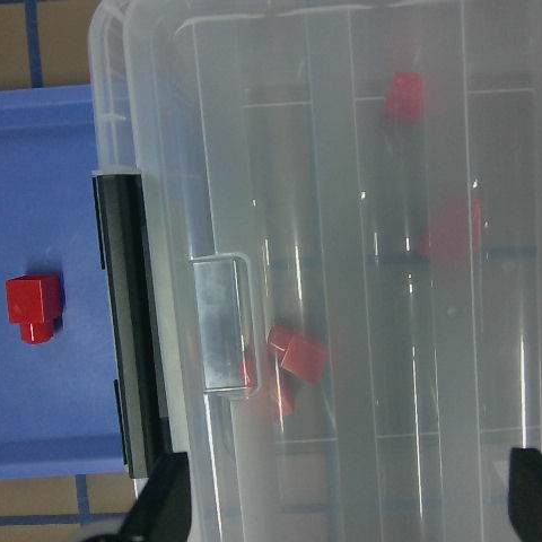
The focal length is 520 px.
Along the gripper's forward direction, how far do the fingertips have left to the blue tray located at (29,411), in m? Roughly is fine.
Close to 0.31 metres.

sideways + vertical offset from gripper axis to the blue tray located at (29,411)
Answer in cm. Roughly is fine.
Go 27 centimetres to the left and 11 centimetres down.

